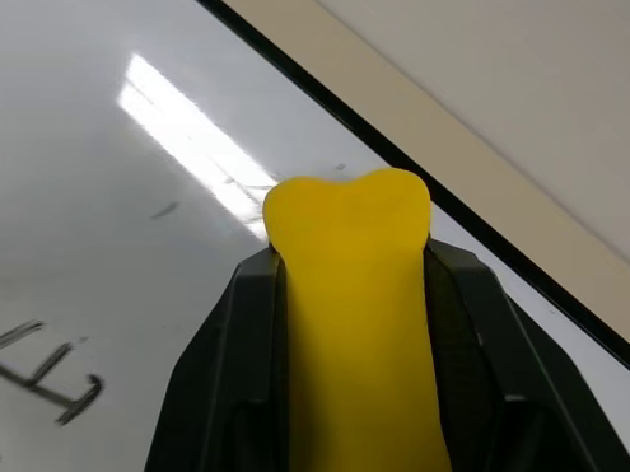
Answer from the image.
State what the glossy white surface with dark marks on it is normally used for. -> It is normally used for writing or drawing with markers that can be wiped off.
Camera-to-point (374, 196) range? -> Maybe 3.9 in.
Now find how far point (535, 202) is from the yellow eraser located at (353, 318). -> Best guess: 2.1 in.
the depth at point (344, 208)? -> Point (344, 208) sits about 3.8 in away.
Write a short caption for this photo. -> Yellow object gripped over a marked whiteboard
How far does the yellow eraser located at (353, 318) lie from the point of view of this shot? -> Looks like 3.5 in.
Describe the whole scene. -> A black gripper holds a yellow object with a rounded, two-lobed end in front of a glossy white board. The board has dark marker strokes at the lower left and a bright light reflection near the top. A black line and a beige strip run diagonally across the upper right, with a plain pale surface beyond them.
